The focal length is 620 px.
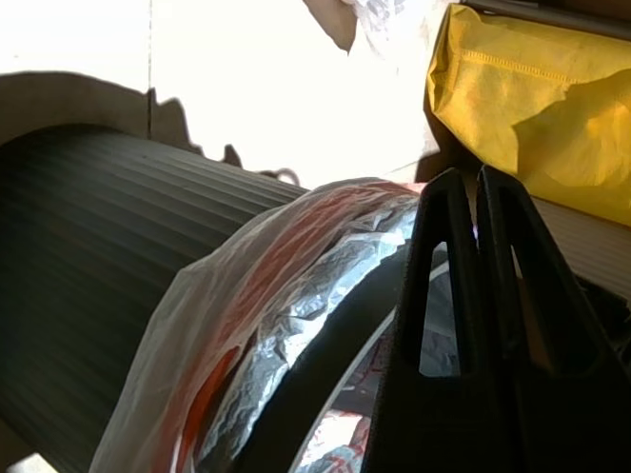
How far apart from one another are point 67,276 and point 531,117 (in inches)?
23.63

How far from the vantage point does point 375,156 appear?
0.779m

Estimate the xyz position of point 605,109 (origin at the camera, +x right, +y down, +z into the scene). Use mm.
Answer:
(347, -152, 692)

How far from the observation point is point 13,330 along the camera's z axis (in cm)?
34.6

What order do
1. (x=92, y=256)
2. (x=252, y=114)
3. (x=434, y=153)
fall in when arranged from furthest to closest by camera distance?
1. (x=434, y=153)
2. (x=252, y=114)
3. (x=92, y=256)

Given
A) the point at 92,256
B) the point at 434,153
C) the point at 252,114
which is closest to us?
the point at 92,256

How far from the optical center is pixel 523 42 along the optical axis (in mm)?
716

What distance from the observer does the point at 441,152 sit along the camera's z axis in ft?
3.022

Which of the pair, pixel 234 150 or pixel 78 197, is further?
pixel 234 150

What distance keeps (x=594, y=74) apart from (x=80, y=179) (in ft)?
1.883

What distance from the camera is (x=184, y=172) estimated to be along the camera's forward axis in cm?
36.6

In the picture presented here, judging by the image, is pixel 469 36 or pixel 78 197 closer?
pixel 78 197

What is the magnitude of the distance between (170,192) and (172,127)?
189 millimetres

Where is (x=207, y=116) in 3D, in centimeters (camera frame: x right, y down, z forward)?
(-9.1, -10.3, 54.6)

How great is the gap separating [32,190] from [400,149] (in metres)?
0.529

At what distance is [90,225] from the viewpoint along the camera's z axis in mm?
343

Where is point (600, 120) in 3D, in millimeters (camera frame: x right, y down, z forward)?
(344, -141, 702)

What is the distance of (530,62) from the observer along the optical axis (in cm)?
71.8

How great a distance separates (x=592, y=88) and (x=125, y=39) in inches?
20.36

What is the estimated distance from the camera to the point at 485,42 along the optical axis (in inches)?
29.20

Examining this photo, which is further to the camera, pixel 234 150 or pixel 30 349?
pixel 234 150

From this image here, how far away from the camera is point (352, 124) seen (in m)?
0.713

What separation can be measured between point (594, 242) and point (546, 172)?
0.362 ft
